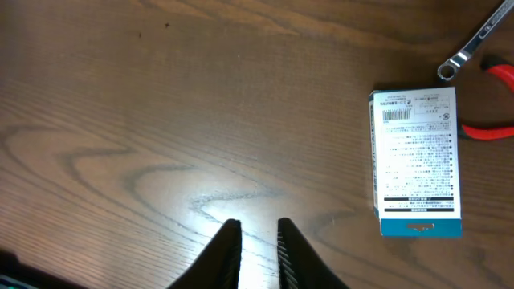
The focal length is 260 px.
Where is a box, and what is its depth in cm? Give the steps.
Location: (413, 115)
Opposite edges: (412, 90), (419, 236)
Span in pixels = √((419 − 412)² + (236 − 90)²) = 146 px
Physical span ≈ 14.6 cm
Depth = focal length × physical span / span in pixels = 260 × 14.6 / 146 = 26.0 cm
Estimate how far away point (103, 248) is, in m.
0.344
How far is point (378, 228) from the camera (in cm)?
28.7
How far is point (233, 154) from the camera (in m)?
0.312
